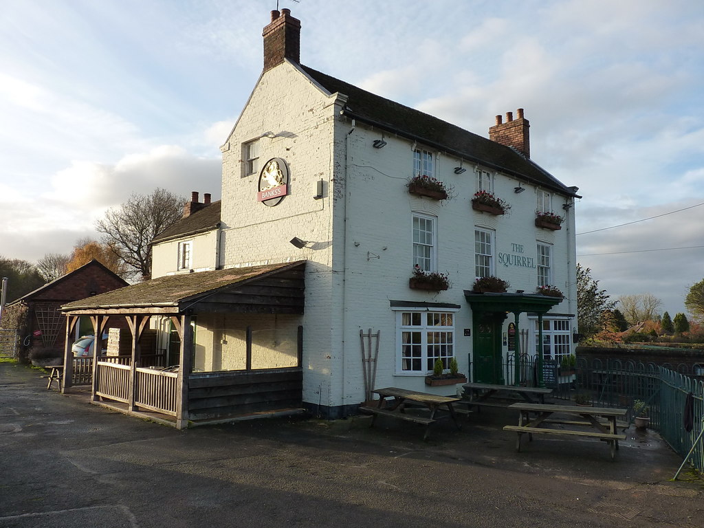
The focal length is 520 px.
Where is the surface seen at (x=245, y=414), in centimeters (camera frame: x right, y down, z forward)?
(-241, 341, 1180)

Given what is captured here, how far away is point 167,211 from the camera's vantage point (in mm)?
43781

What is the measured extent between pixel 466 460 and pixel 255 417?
5231 millimetres

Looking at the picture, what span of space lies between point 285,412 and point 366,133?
7330mm

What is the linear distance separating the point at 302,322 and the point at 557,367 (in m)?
8.67

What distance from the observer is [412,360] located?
14.0 metres

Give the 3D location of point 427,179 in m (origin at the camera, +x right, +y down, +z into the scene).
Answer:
(2.10, -2.35, 14.49)

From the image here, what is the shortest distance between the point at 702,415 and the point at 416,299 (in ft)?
25.1

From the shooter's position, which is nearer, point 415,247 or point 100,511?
point 100,511

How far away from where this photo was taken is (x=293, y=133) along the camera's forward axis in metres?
14.2

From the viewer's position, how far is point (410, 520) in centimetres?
595

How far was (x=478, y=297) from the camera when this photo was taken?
15547 mm

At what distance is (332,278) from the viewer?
12492mm

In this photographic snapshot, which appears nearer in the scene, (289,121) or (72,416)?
(72,416)

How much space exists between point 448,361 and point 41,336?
20980 millimetres

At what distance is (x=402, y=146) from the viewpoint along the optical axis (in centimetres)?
1443

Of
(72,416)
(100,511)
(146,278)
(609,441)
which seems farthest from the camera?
(146,278)

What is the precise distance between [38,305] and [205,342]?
13664mm

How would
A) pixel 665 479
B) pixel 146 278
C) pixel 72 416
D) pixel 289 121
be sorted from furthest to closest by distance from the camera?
pixel 146 278
pixel 289 121
pixel 72 416
pixel 665 479

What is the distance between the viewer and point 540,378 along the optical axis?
1608cm

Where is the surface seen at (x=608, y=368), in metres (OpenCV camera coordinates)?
(6.74, 2.75, 13.65)

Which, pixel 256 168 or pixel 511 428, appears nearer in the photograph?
pixel 511 428

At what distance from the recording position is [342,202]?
12.9 m
